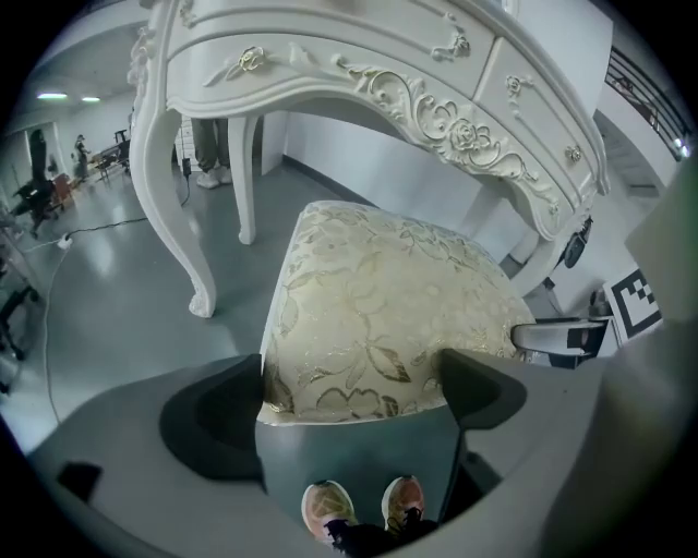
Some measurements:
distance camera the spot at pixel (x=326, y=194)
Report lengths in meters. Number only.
1.307
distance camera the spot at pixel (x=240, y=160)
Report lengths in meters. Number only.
0.410
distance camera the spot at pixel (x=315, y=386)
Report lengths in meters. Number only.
0.082
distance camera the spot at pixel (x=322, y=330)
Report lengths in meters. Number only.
0.095
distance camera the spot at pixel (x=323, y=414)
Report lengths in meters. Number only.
0.079
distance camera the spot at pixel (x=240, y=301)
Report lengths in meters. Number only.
0.518
